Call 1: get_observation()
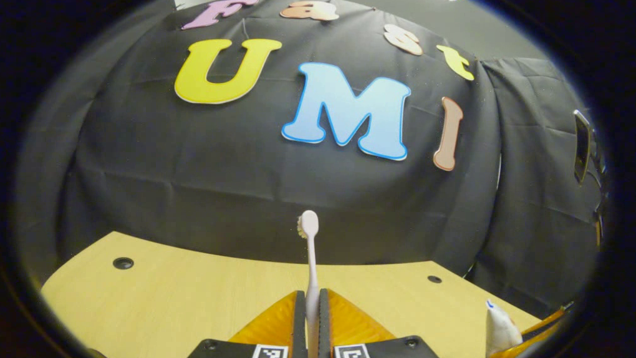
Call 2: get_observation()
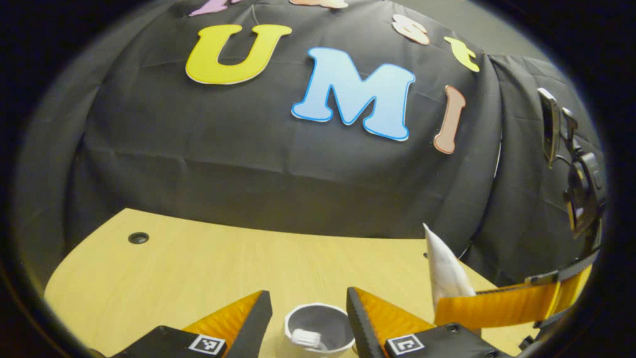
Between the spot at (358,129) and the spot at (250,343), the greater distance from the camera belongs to the spot at (358,129).
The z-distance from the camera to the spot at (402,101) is 585 mm.
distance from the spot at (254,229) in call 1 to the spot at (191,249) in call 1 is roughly 197 mm
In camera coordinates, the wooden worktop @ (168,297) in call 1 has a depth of 215 mm.
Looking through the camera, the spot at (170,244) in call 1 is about 417 mm away.
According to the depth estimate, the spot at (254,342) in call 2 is 71 mm from the camera.
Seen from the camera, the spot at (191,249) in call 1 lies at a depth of 433 mm.
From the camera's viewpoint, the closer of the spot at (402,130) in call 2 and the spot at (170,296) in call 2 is the spot at (170,296) in call 2.
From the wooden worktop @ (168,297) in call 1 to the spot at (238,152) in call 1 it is 416 mm.
